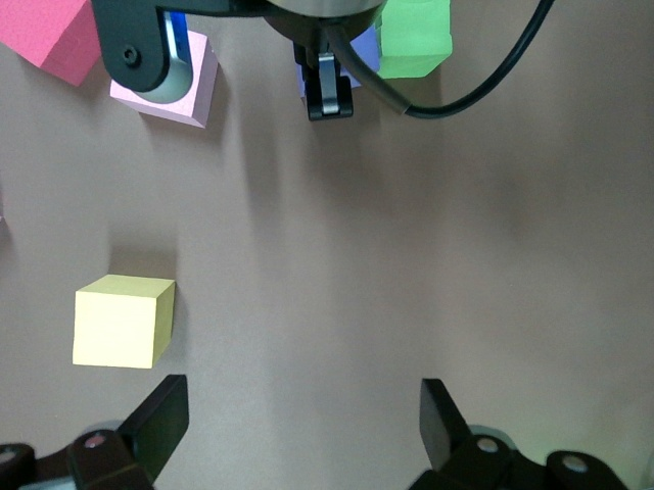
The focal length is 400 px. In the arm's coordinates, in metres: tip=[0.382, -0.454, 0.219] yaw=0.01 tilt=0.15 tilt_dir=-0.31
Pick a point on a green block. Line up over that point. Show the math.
Green block: at (415, 37)
Spot straight below the gripper: (285, 282)
Error right in the image ≈ 0.108 m
Error up in the image ≈ 0.208 m
Image right, in the arm's axes = (cos(yaw), sin(yaw)) = (cos(0.01), sin(0.01)) = (1.000, 0.010)
Image up, in the arm's axes = (-sin(yaw), cos(yaw)) = (-0.010, 1.000)
Move = error right * image right + error up * image up = 0.108 * (1.000, 0.010) + 0.208 * (-0.010, 1.000) = (0.106, 0.209) m
Target = tip + move = (0.382, -0.454) + (0.106, 0.209) = (0.488, -0.245) m
Distance to move = sqrt(0.106^2 + 0.209^2) = 0.234 m
Already lined up (within 0.02 m)? 0.234 >= 0.02, so no
